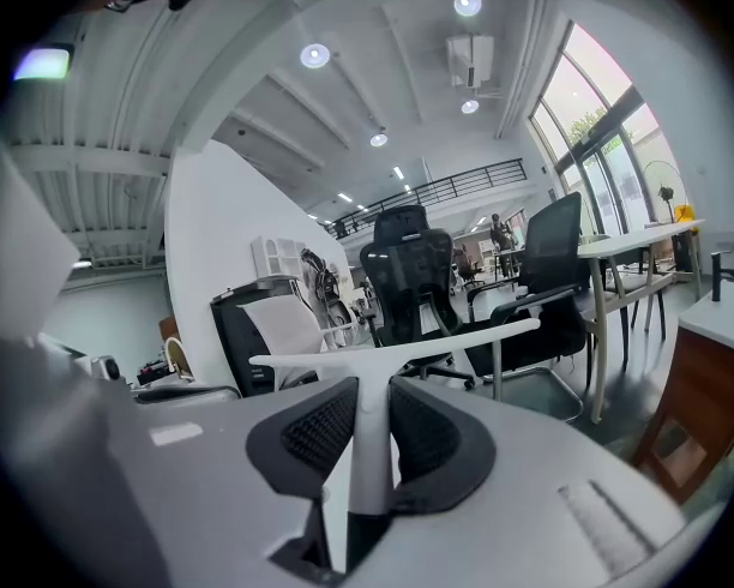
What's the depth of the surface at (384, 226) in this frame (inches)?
~33.7 inches
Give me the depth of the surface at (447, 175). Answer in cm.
~460.4 centimeters
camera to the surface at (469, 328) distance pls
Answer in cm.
~89.2 centimeters
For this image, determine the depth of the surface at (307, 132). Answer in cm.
~399.5 centimeters
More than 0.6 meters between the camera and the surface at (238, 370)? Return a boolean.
True
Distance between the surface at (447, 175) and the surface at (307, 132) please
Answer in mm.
~4360 millimeters
